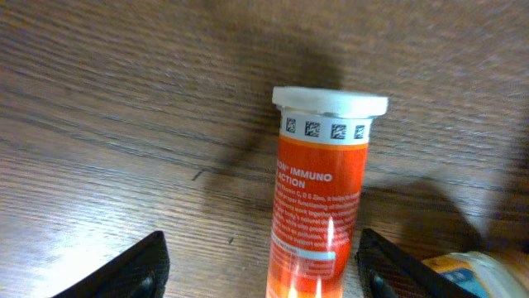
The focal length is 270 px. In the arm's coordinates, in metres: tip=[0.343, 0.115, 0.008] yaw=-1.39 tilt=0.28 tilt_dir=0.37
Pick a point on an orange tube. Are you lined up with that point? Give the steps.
Orange tube: at (318, 216)
Going straight down, the gripper lands at: (263, 243)
Gap right in the picture: about 0.016 m
Gap up in the picture: about 0.017 m
Picture right, in the arm's axes = (cos(yaw), sin(yaw)) = (cos(-1.39), sin(-1.39)) = (0.180, -0.984)
Picture up, in the arm's axes = (-sin(yaw), cos(yaw)) = (0.984, 0.180)
Move = gap right * picture right + gap up * picture up = 0.016 * (0.180, -0.984) + 0.017 * (0.984, 0.180) = (0.020, -0.013) m
New position = tip + move = (0.343, 0.115) + (0.020, -0.013) = (0.363, 0.102) m
Distance to move = sqrt(0.020^2 + (-0.013)^2) = 0.024 m
Lined up (within 0.02 m)? 0.024 >= 0.02, so no
